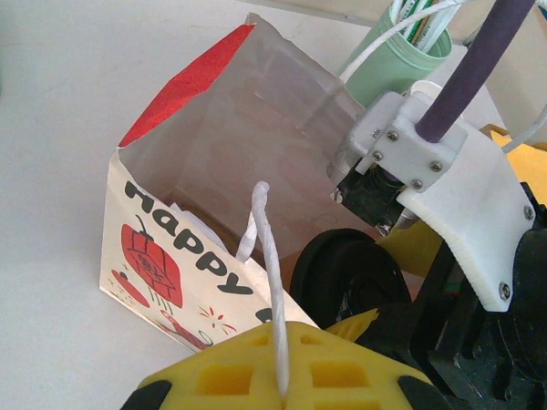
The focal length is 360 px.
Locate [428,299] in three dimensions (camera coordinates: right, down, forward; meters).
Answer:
(0.058, 0.035, 0.132)

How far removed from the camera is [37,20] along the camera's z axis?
431 millimetres

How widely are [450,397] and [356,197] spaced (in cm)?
7.9

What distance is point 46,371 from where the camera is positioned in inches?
12.00

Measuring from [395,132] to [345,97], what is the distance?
112mm

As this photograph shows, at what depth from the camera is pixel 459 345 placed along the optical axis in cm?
11.3

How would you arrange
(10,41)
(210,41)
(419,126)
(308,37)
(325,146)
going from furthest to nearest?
(308,37) → (210,41) → (10,41) → (325,146) → (419,126)

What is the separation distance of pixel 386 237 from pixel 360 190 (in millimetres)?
110

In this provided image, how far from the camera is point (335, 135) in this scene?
0.772 ft

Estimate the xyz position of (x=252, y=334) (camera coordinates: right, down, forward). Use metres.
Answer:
(-0.005, 0.030, 0.083)

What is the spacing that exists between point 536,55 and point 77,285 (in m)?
0.945

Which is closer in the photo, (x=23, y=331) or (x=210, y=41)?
(x=23, y=331)

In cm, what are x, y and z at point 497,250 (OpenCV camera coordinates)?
(7.8, 1.6, 12.3)

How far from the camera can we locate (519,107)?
79.1cm

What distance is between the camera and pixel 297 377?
0.065 meters

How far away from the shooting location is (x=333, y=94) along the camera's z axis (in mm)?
218

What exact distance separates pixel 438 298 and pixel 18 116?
43.2 centimetres

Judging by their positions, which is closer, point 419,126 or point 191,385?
point 191,385

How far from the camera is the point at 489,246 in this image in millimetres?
120

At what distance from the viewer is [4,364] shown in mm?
296

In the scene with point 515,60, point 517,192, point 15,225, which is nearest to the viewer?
point 517,192

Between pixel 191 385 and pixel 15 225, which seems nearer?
pixel 191 385

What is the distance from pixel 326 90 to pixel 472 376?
0.545 feet
